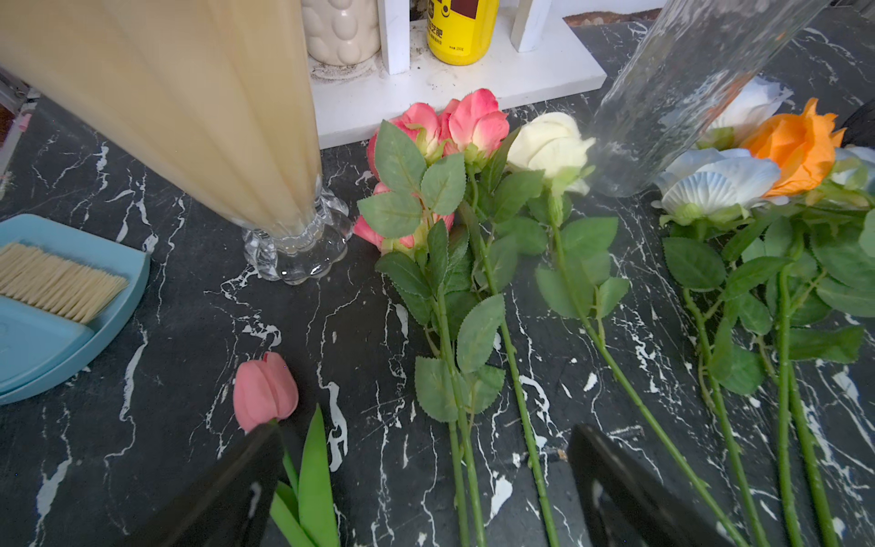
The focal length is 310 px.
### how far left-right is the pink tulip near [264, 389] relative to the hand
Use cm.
Left: 10.2 centimeters.

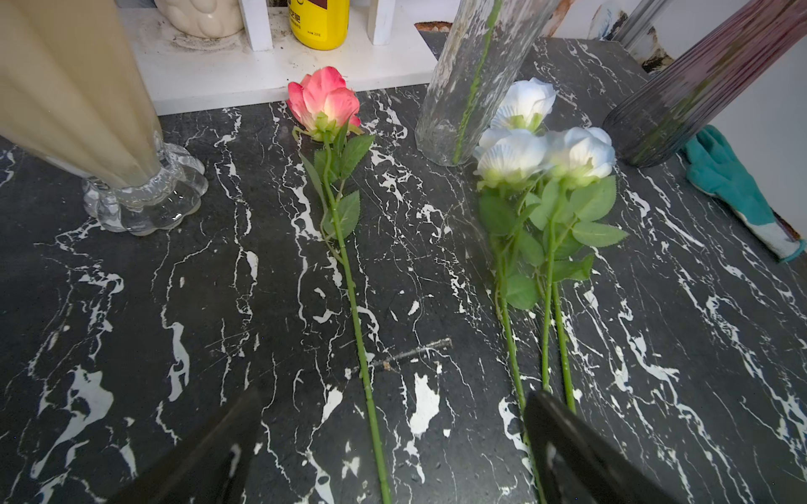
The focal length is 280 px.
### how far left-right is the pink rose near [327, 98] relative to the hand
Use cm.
Left: 6.7 centimeters.

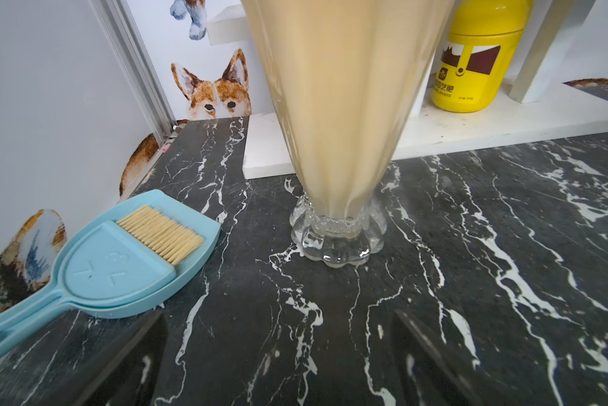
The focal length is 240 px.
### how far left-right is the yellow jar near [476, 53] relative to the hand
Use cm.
Right: 23.2 centimeters.

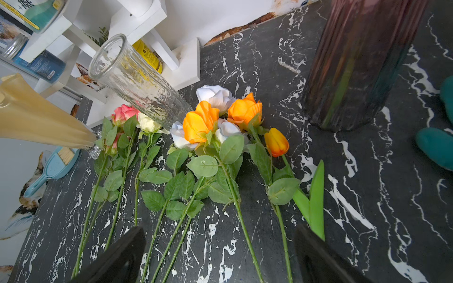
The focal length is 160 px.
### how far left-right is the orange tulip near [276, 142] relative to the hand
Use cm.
Right: 8.8 centimeters.

